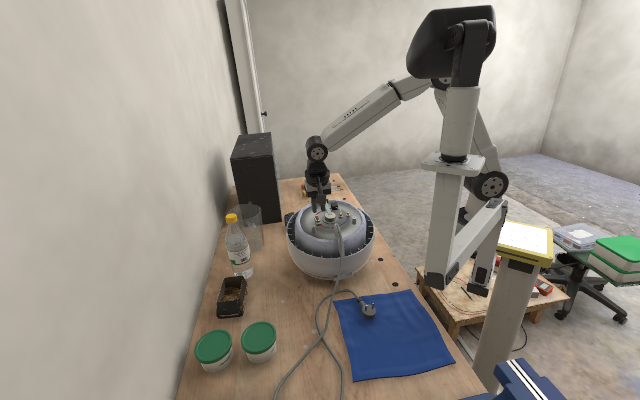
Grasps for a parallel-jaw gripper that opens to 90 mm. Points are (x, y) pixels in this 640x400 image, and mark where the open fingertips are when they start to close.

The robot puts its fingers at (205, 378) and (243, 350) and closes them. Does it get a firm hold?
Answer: No

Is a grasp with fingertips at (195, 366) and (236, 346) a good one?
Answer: Yes

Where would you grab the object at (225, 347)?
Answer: [[195, 361], [236, 349]]

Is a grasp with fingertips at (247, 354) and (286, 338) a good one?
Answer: No

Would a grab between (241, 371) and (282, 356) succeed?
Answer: No

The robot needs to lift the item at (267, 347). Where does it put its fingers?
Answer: [[241, 352], [279, 338]]

